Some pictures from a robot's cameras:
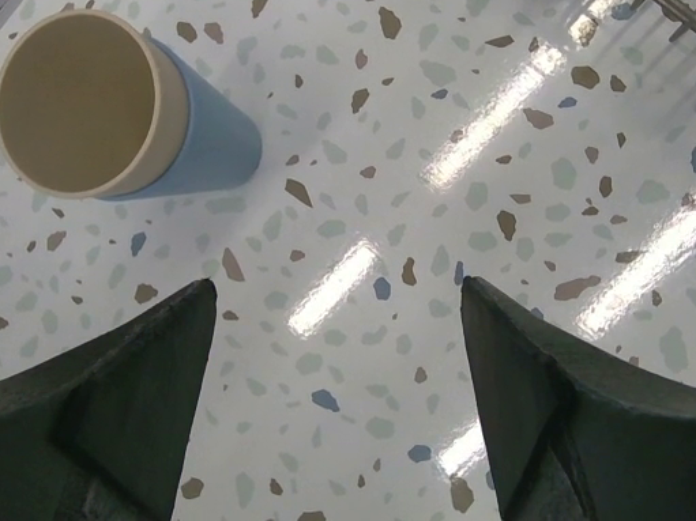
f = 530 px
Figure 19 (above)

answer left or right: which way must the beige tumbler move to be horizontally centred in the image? right
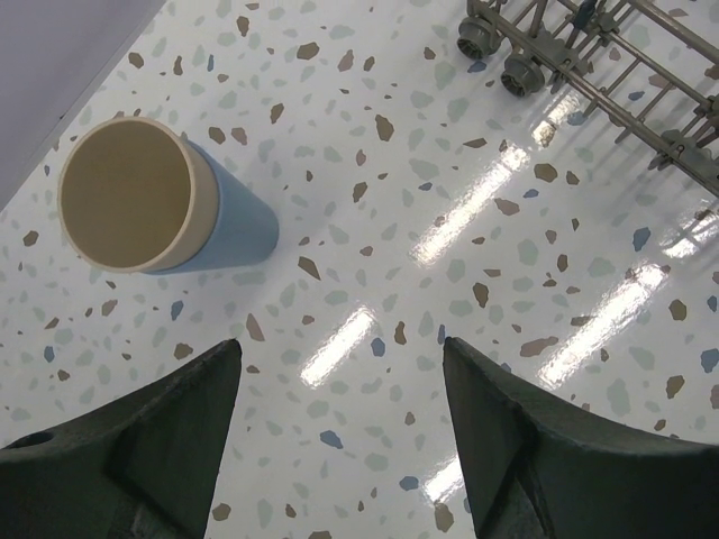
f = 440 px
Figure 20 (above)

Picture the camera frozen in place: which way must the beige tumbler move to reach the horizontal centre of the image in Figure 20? right
